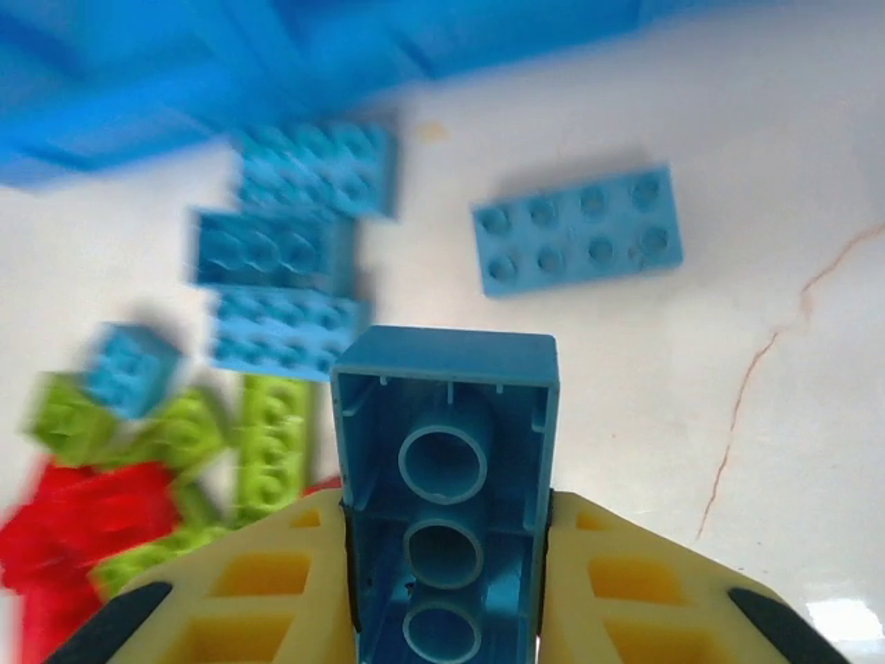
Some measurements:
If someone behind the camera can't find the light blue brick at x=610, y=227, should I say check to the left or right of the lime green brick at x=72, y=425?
right

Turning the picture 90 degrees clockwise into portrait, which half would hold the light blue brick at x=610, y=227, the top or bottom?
bottom

